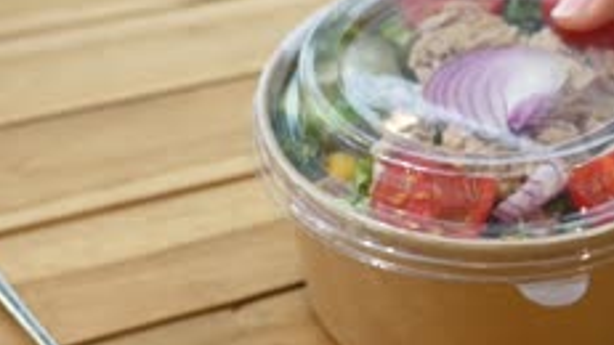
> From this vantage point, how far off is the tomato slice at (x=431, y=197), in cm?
approximately 63.4 centimeters
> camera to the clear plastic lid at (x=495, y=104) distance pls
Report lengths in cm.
approximately 66.4 centimeters
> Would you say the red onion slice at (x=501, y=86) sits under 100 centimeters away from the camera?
yep
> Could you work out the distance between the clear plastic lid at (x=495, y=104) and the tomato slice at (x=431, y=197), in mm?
approximately 47 millimeters
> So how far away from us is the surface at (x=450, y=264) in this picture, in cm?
approximately 62.3 centimeters
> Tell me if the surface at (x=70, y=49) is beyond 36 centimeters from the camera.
yep
